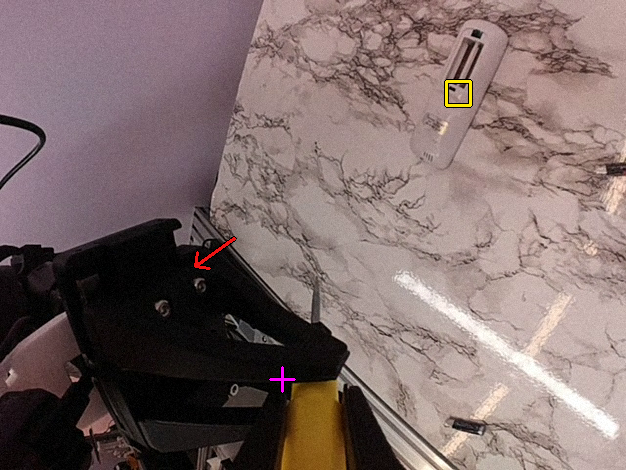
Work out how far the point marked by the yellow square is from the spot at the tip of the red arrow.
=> 0.247 m
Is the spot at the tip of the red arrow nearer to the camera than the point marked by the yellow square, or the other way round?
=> the spot at the tip of the red arrow
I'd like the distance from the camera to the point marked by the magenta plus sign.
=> 0.094 m
